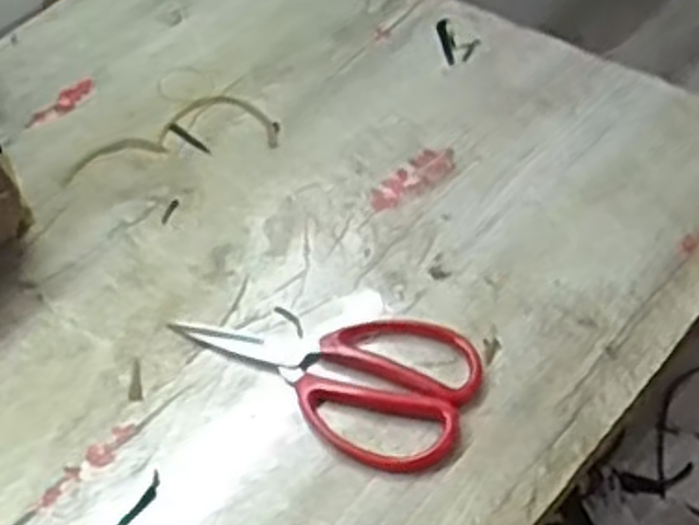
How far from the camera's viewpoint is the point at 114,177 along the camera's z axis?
2.554 feet

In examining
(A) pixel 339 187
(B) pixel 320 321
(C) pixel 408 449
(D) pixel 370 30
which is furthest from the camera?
(D) pixel 370 30

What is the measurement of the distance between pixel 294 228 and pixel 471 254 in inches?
4.82

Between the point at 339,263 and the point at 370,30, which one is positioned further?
the point at 370,30

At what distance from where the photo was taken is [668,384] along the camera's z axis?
1.234m

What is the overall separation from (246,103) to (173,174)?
8.9 cm

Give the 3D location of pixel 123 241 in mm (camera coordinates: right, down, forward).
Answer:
(-155, -15, 734)

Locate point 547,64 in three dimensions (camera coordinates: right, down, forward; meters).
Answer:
(0.153, -0.153, 0.827)

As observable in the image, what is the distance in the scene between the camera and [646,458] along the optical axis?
3.840ft

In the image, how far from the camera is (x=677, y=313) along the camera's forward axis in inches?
25.09

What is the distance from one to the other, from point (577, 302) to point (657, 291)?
0.049 m

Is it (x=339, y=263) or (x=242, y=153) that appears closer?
(x=339, y=263)

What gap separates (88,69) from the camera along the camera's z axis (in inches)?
34.43

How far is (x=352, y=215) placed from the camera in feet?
2.385

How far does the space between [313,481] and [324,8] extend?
1.524ft

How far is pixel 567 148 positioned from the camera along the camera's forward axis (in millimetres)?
758

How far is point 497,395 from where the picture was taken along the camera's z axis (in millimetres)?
610

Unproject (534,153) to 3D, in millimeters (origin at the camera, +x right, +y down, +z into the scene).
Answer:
(131, -77, 753)

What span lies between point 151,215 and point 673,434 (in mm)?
698

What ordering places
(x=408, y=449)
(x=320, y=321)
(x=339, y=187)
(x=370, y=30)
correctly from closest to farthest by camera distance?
(x=408, y=449) → (x=320, y=321) → (x=339, y=187) → (x=370, y=30)

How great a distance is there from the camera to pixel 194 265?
712 millimetres

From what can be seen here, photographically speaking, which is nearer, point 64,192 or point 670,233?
point 670,233

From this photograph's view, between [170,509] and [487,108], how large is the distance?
38.8cm
